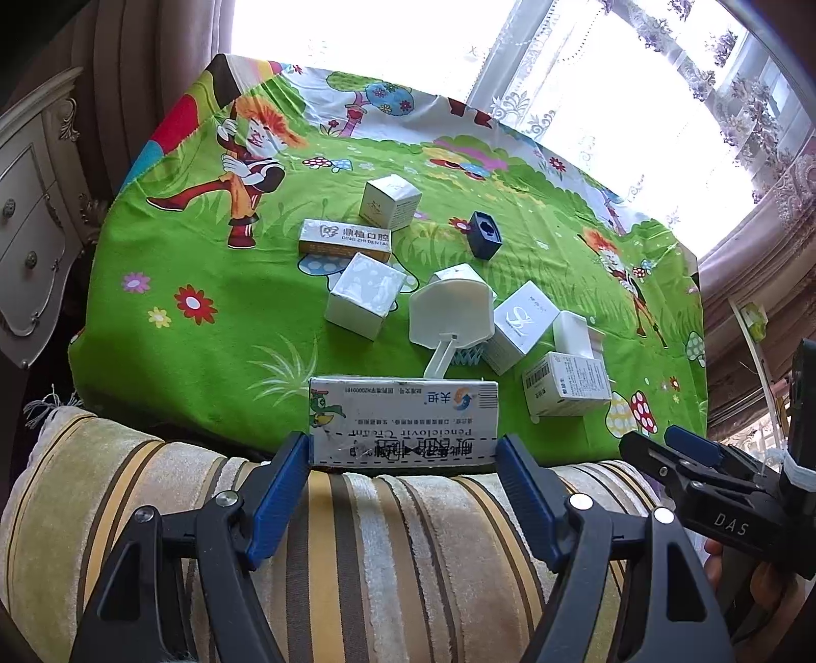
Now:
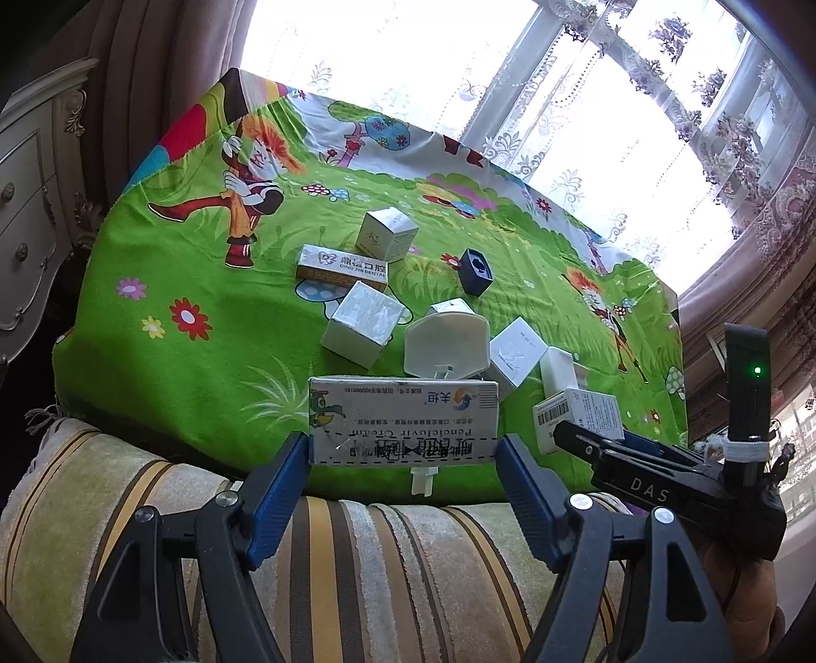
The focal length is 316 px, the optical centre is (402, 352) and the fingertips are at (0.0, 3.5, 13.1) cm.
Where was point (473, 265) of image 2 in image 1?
[481, 228]
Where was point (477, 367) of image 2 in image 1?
[482, 334]
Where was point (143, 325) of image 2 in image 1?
[149, 317]
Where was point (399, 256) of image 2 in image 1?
[403, 223]
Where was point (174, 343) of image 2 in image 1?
[181, 330]
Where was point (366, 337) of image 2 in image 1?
[367, 310]
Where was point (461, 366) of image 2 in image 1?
[466, 333]
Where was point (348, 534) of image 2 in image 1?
[351, 513]
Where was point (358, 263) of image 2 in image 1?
[360, 234]
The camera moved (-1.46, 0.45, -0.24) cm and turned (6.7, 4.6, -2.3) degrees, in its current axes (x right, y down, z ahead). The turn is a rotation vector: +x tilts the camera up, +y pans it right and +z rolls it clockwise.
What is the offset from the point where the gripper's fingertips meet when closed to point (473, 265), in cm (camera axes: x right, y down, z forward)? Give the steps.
In image 1: (481, 228)
Lens distortion: too large to triangulate
Depth by eye ≈ 34.3 cm
Right of the camera ≈ 8.0 cm
Down from the camera ≈ -10.0 cm
From the fingertips = (right, down, depth) − fingertips = (8.0, -10.0, 34.3) − (0.0, 3.5, 13.1) = (8.0, -13.5, 21.2) cm
Between the fingers? no
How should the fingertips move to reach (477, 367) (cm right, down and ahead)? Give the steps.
In image 1: (482, 334)
Lens distortion: small
Without the rotation = (482, 334) rotated by (-6.7, -4.6, 2.3) degrees = (455, 374)
Shift in x = 455 − 477 = -22 px
Pixels from centre = 455 − 402 = 53 px
Depth = (focal length × move right − pixels from centre × move ahead) ÷ shift = (316 × (-1.46) − 53 × (-0.24)) ÷ (-22) = (-461.36 − (-12.72)) ÷ (-22) = -448.64 ÷ (-22) = 20.4 cm
Right of the camera ≈ 5.0 cm
Down from the camera ≈ 1.0 cm
From the fingertips = (right, down, depth) − fingertips = (5.0, 1.0, 20.4) − (0.0, 3.5, 13.1) = (5.0, -2.5, 7.3) cm
Between the fingers? no
